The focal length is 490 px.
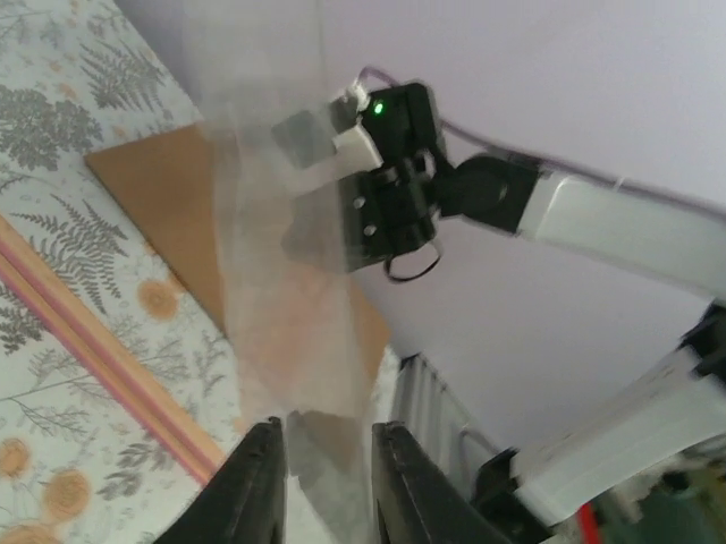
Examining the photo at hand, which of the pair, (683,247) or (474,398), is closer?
(683,247)

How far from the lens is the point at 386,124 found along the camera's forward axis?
1.334 ft

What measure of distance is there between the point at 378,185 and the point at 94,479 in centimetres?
27.6

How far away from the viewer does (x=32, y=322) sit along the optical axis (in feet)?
1.025

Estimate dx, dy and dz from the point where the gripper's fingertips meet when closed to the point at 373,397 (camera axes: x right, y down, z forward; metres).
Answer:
(0.019, 0.128, 0.547)

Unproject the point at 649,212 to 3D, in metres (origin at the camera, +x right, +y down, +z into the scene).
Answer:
(0.214, -0.045, 0.388)

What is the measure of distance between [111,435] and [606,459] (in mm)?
413

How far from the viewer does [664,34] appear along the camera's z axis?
57.7 cm

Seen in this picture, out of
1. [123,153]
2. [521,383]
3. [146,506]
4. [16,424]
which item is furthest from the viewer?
[521,383]

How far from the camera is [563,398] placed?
2.714ft

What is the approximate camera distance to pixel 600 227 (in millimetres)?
397

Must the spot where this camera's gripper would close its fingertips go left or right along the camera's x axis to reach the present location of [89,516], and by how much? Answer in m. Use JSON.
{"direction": "left", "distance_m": 0.161}

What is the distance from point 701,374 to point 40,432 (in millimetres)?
484

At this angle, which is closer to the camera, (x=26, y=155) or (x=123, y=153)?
(x=26, y=155)

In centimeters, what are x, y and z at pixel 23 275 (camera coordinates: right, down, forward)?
(-22.9, 0.3, 31.0)

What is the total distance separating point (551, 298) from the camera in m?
0.747

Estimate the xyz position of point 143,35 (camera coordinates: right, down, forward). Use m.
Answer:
(-0.308, -0.332, 0.657)

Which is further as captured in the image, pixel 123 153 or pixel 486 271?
pixel 486 271

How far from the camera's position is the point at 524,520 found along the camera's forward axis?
0.488 m

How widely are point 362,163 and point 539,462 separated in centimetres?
33.5

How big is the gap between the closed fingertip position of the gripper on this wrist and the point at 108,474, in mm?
285

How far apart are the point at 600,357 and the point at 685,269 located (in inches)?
16.79

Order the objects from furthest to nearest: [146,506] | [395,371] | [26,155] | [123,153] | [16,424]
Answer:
[395,371] → [123,153] → [26,155] → [146,506] → [16,424]

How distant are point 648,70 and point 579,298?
309 millimetres

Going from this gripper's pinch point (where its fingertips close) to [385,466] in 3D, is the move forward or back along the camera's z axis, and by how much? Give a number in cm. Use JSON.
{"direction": "back", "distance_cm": 1.7}

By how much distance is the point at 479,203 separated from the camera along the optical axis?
39.8 cm

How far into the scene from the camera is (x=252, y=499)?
64mm
